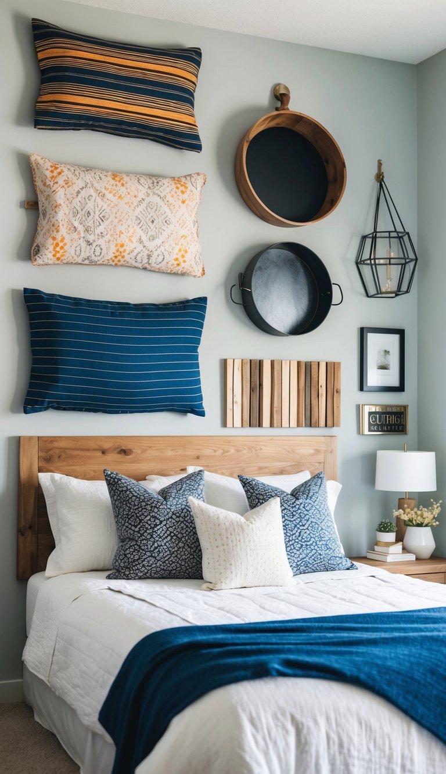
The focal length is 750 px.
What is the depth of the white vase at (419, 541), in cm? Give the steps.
Opposite edges: (419, 526), (419, 559)
Physical size ≈ 15.9 cm
Size in pixels = 559 - 526 = 33 px
Distance from the camera = focal length × physical size / size in pixels = 750 × 15.9 / 33 = 361.4 cm
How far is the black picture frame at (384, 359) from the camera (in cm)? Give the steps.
Opposite edges: (382, 328), (382, 392)
Physical size ≈ 34.2 cm
Size in pixels = 392 - 328 = 64 px
Distance from the camera = focal length × physical size / size in pixels = 750 × 34.2 / 64 = 400.8 cm
